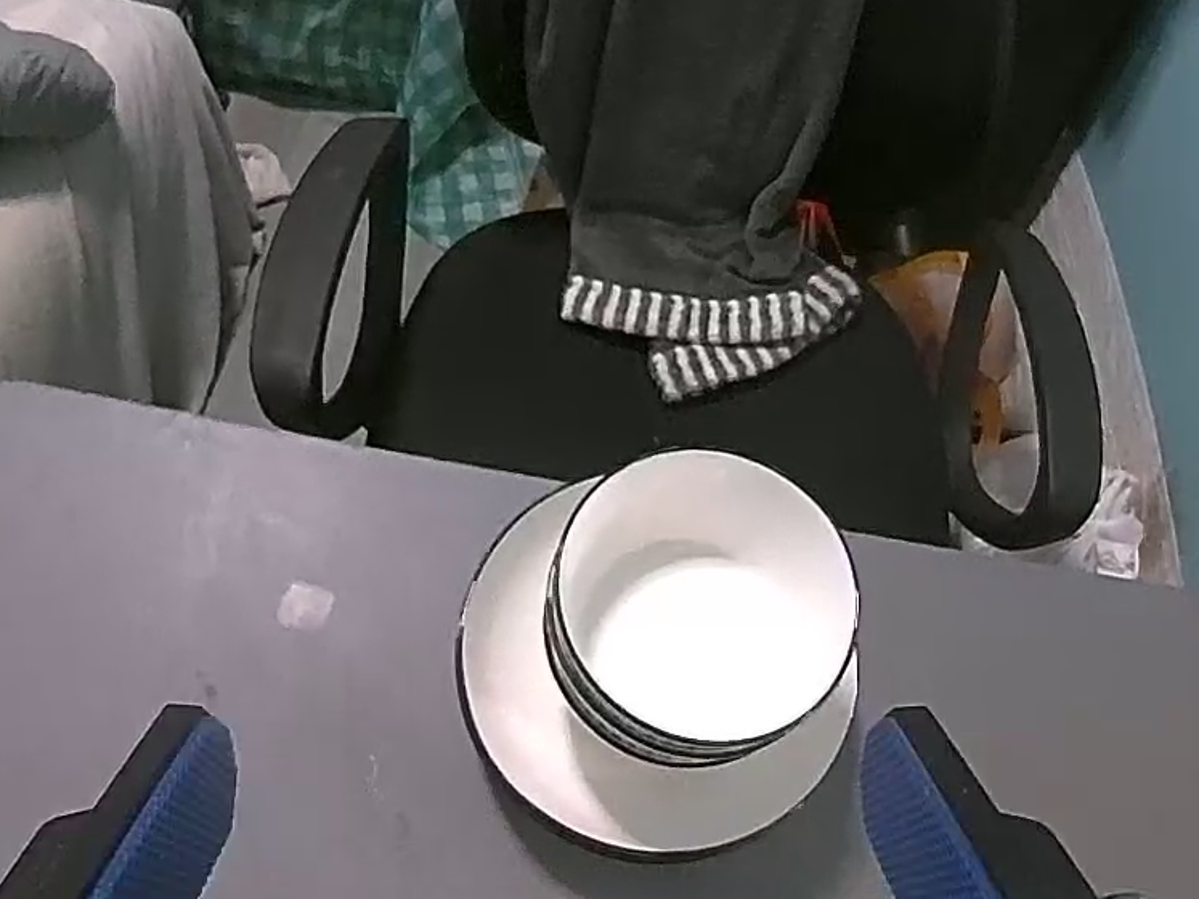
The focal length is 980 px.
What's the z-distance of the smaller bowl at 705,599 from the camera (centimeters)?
32.8 cm.

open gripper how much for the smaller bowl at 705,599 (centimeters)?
10.5 cm.

